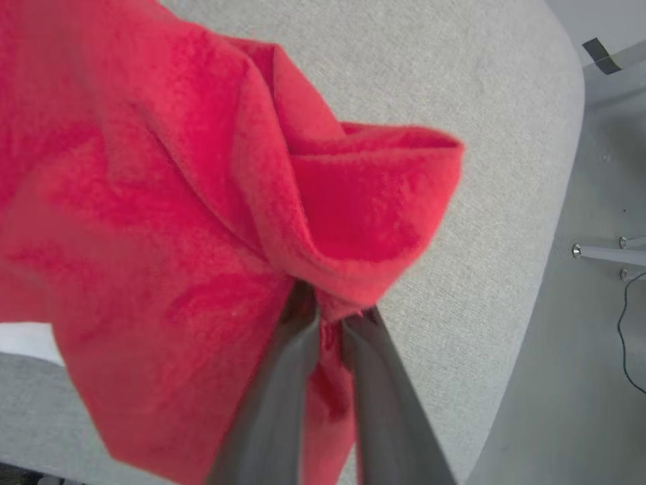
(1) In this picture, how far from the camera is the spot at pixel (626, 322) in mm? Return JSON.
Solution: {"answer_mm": 1102}
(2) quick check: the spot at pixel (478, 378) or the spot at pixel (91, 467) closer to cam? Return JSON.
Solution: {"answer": "spot at pixel (91, 467)"}
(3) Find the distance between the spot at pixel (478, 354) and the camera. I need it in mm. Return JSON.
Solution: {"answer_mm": 257}
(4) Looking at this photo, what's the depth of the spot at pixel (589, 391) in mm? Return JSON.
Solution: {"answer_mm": 1024}
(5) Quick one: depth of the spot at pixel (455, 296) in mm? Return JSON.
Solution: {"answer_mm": 246}
